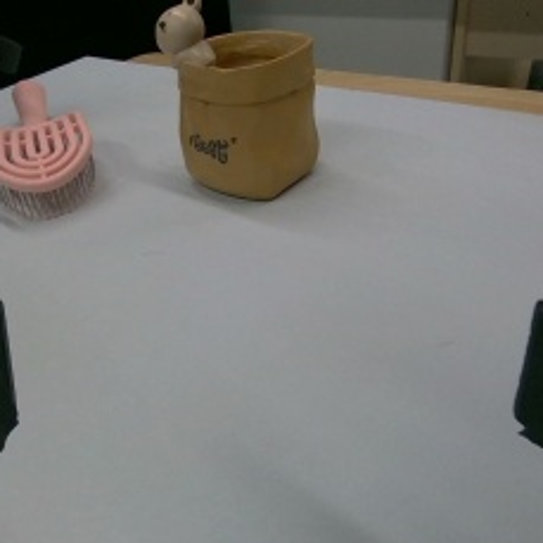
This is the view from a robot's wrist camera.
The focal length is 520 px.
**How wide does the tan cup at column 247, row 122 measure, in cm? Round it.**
About 7 centimetres across.

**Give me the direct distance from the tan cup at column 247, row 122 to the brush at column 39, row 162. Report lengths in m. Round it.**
0.14 metres

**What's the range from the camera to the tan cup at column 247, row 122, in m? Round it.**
Close to 0.27 metres.

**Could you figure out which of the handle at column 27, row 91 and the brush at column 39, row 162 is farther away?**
It would be the handle.

